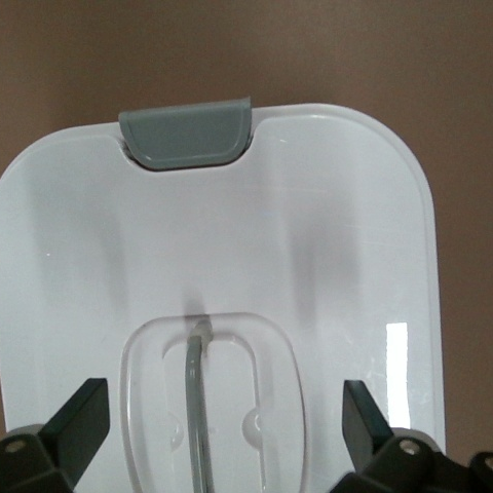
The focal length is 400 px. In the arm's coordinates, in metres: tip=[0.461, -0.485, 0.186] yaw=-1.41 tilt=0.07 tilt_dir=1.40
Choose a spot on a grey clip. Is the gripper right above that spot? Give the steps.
Grey clip: pixel (196, 136)
Where the gripper would land: (235, 366)
Offset right in the image ~ -0.017 m
Offset up in the image ~ 0.116 m
Image right, in the arm's axes = (cos(yaw), sin(yaw)) = (cos(-1.41), sin(-1.41)) = (0.160, -0.987)
Image up, in the arm's axes = (-sin(yaw), cos(yaw)) = (0.987, 0.160)
Move = offset right * image right + offset up * image up = -0.017 * (0.160, -0.987) + 0.116 * (0.987, 0.160) = (0.112, 0.035) m
Goal = tip + move = (0.461, -0.485) + (0.112, 0.035) = (0.573, -0.450) m
Distance to move = sqrt(0.112**2 + 0.035**2) = 0.117 m
Lined up (within 0.02 m)? 0.117 >= 0.02, so no
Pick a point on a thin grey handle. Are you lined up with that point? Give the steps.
Thin grey handle: pixel (200, 336)
Where the gripper would land: (235, 366)
Offset right in the image ~ -0.018 m
Offset up in the image ~ 0.017 m
Image right, in the arm's axes = (cos(yaw), sin(yaw)) = (cos(-1.41), sin(-1.41)) = (0.160, -0.987)
Image up, in the arm's axes = (-sin(yaw), cos(yaw)) = (0.987, 0.160)
Move = offset right * image right + offset up * image up = -0.018 * (0.160, -0.987) + 0.017 * (0.987, 0.160) = (0.014, 0.020) m
Goal = tip + move = (0.461, -0.485) + (0.014, 0.020) = (0.475, -0.465) m
Distance to move = sqrt(0.014**2 + 0.020**2) = 0.024 m
Lined up (within 0.02 m)? 0.024 >= 0.02, so no
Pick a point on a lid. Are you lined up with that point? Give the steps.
Lid: pixel (294, 247)
Where the gripper would land: (235, 366)
Offset right in the image ~ 0.030 m
Offset up in the image ~ 0.062 m
Image right, in the arm's axes = (cos(yaw), sin(yaw)) = (cos(-1.41), sin(-1.41)) = (0.160, -0.987)
Image up, in the arm's axes = (-sin(yaw), cos(yaw)) = (0.987, 0.160)
Move = offset right * image right + offset up * image up = 0.030 * (0.160, -0.987) + 0.062 * (0.987, 0.160) = (0.066, -0.020) m
Goal = tip + move = (0.461, -0.485) + (0.066, -0.020) = (0.527, -0.505) m
Distance to move = sqrt(0.066**2 + (-0.020)**2) = 0.069 m
Lined up (within 0.02 m)? 0.069 >= 0.02, so no
